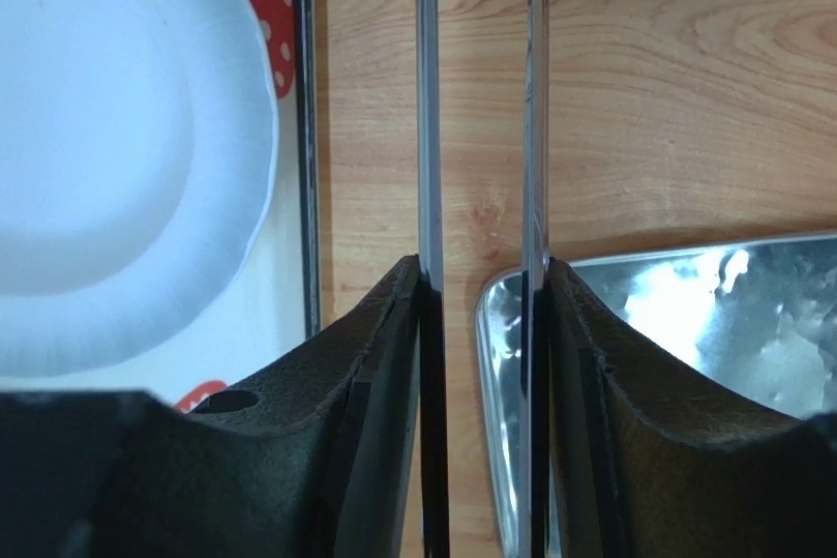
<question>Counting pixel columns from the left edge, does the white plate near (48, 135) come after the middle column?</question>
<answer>No</answer>
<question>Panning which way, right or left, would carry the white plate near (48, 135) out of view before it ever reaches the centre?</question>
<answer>Right</answer>
